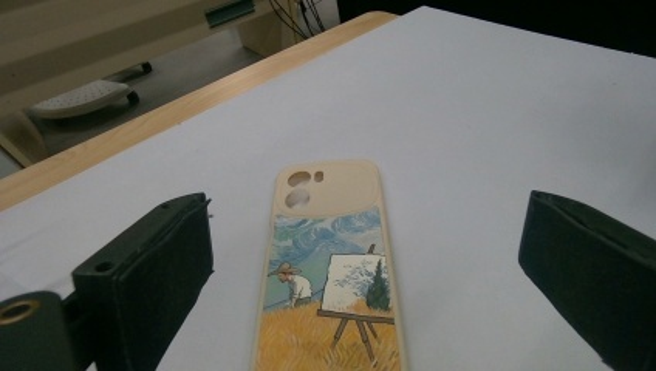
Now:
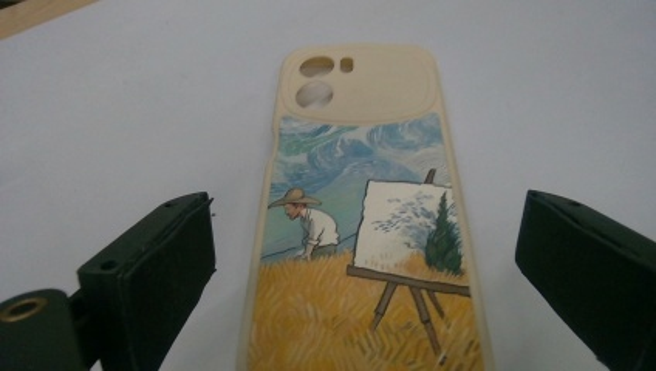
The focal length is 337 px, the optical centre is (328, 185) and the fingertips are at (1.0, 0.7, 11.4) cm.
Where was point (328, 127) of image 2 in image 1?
[306, 220]
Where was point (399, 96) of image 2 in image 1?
[353, 196]
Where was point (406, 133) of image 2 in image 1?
[356, 221]
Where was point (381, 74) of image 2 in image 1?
[341, 182]
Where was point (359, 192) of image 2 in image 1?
[325, 262]
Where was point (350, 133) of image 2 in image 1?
[320, 223]
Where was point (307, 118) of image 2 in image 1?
[292, 215]
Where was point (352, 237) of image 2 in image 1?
[320, 291]
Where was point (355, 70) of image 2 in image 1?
[324, 180]
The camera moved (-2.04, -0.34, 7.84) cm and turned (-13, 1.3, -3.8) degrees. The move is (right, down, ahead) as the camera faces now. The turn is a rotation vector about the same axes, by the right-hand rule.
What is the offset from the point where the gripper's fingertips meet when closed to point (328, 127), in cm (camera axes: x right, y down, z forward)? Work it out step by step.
Same point in image 1: (306, 220)
Lens distortion: small
Corrected for the turn = (306, 220) rotated by (13, -1.3, 3.8) degrees = (298, 141)
Shift in x = 298 − 328 = -30 px
Pixels from centre = 298 − 328 = -30 px
Depth = (focal length × move right − pixels from centre × move ahead) / shift = (337 × (-2.04) − (-30) × 7.84) / (-30) = (-687.48 − (-235.2)) / (-30) = -452.28 / (-30) = 15.1 cm
Right of the camera = (x − centre x) × depth / focal length = (328 − 328) × 15.1 / 337 = 0.0 cm
Down from the camera = (y − centre y) × depth / focal length = (127 − 185) × 15.1 / 337 = -2.6 cm
From the fingertips = (right, down, depth) − fingertips = (0.0, -2.6, 15.1) − (1.0, 0.7, 11.4) = (-1.0, -3.3, 3.7) cm
Between the fingers? no
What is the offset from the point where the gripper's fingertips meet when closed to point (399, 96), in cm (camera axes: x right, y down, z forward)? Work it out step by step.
Same point in image 1: (353, 196)
Lens distortion: small
Corrected for the turn = (353, 196) rotated by (13, -1.3, 3.8) degrees = (347, 120)
Shift in x = 347 − 399 = -52 px
Pixels from centre = 347 − 328 = 19 px
Depth = (focal length × move right − pixels from centre × move ahead) / shift = (337 × (-2.04) − 19 × 7.84) / (-52) = (-687.48 − 148.96) / (-52) = -836.44 / (-52) = 16.1 cm
Right of the camera = (x − centre x) × depth / focal length = (399 − 328) × 16.1 / 337 = 3.4 cm
Down from the camera = (y − centre y) × depth / focal length = (96 − 185) × 16.1 / 337 = -4.3 cm
From the fingertips = (right, down, depth) − fingertips = (3.4, -4.3, 16.1) − (1.0, 0.7, 11.4) = (2.4, -5.0, 4.7) cm
Between the fingers? no
